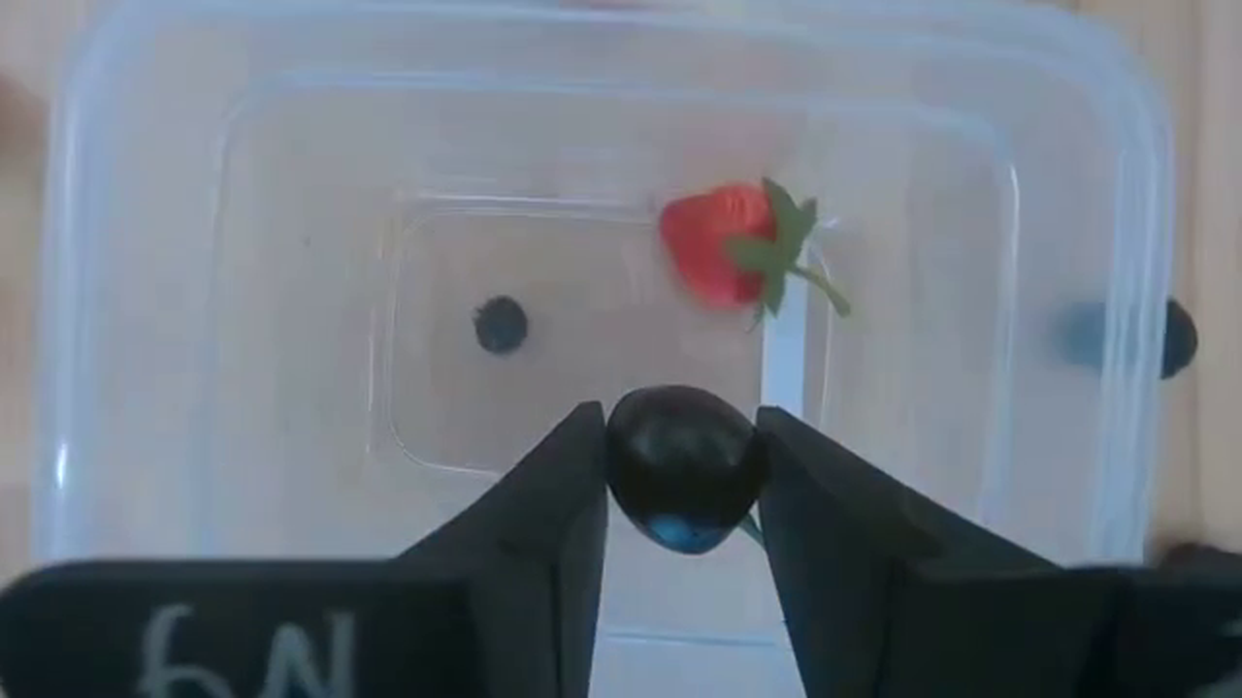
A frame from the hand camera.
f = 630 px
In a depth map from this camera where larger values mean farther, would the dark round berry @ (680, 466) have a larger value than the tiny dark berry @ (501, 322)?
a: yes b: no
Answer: b: no
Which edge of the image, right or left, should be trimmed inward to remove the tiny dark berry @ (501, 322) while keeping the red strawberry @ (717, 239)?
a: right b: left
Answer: b: left
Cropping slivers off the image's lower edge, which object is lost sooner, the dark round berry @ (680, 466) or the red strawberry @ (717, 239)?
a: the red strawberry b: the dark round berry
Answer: b: the dark round berry
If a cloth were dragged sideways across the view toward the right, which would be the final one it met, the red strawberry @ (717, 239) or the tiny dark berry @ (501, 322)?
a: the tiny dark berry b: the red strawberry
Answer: b: the red strawberry
